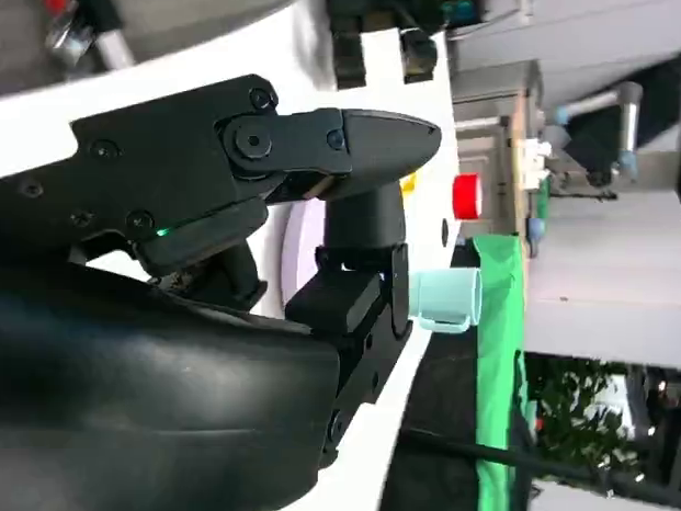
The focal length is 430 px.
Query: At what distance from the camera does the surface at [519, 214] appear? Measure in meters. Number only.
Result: 2.02
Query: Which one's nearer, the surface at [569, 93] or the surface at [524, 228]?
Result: surface at [524, 228]
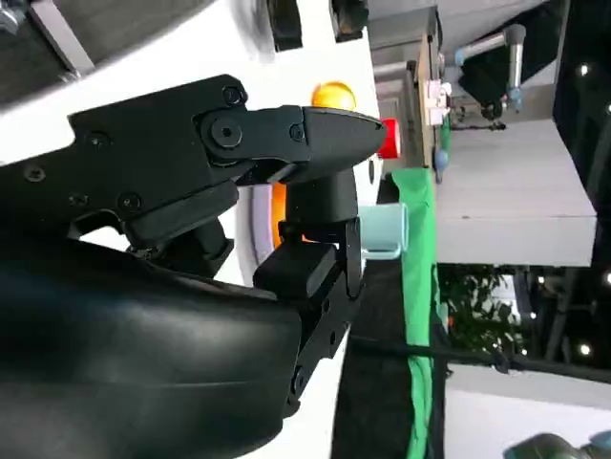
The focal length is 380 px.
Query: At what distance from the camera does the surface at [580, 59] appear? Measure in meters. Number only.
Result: 3.13
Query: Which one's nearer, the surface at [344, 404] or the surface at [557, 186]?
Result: surface at [344, 404]
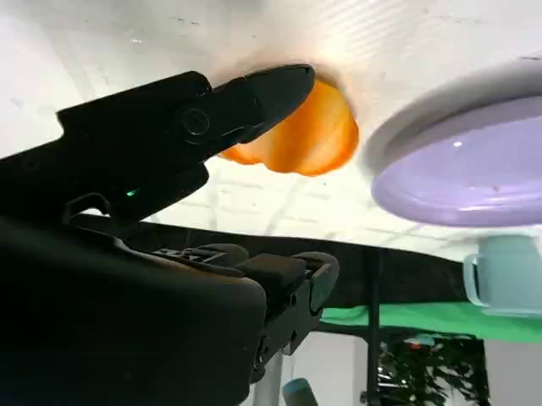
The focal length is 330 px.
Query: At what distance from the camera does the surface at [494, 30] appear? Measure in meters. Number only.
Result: 0.15
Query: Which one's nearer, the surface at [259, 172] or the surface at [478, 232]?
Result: surface at [259, 172]
